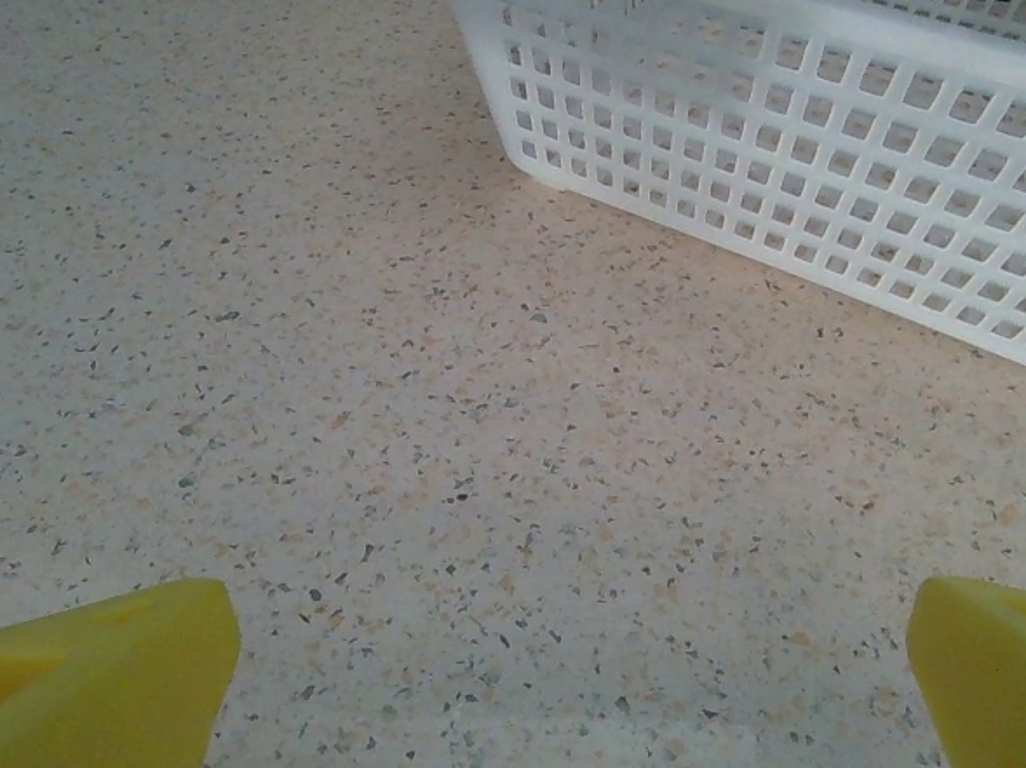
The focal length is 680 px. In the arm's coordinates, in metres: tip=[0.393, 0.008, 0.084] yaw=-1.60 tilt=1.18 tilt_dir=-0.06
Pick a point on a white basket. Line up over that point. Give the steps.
White basket: at (899, 157)
Going straight down, the gripper lands at: (548, 740)
Offset right in the image ≈ 0.086 m
Offset up in the image ≈ 0.118 m
Image right, in the arm's axes = (cos(yaw), sin(yaw)) = (cos(-1.60), sin(-1.60)) = (-0.029, -1.000)
Image up, in the arm's axes = (-sin(yaw), cos(yaw)) = (1.000, -0.029)
Move = offset right × image right + offset up × image up = 0.086 × (-0.029, -1.000) + 0.118 × (1.000, -0.029) = (0.116, -0.089) m
Goal = tip + move = (0.393, 0.008) + (0.116, -0.089) = (0.509, -0.081) m
Distance to move = √(0.116² + (-0.089)²) = 0.146 m
Lined up before moving (within 0.02 m)? 0.146 ≥ 0.02, so no
